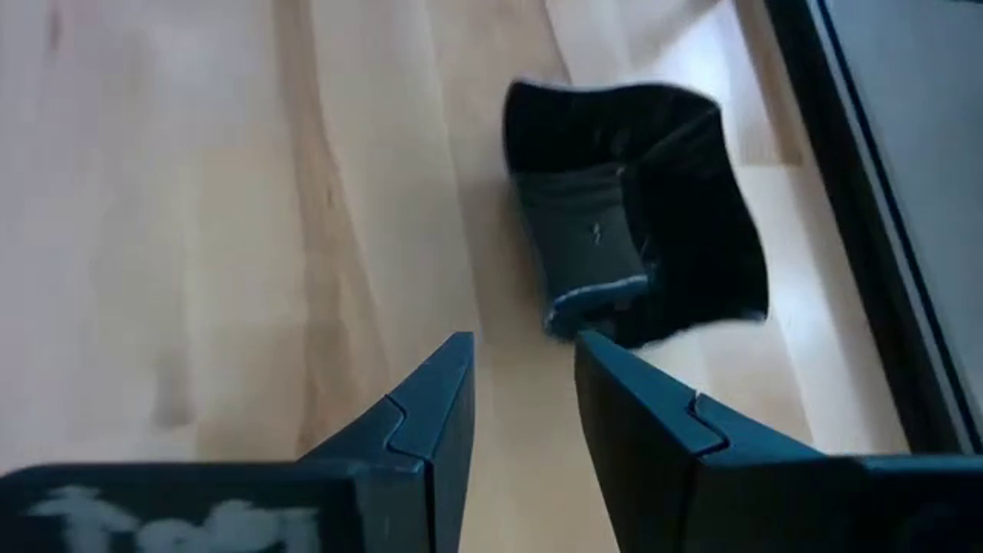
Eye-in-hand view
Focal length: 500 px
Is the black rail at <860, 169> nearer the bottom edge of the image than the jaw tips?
no

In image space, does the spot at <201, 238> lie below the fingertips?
no

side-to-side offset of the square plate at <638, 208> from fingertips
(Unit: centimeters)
5 centimeters to the right

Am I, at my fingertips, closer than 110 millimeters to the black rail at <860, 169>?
no

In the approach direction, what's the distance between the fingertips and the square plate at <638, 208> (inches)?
approximately 4 inches

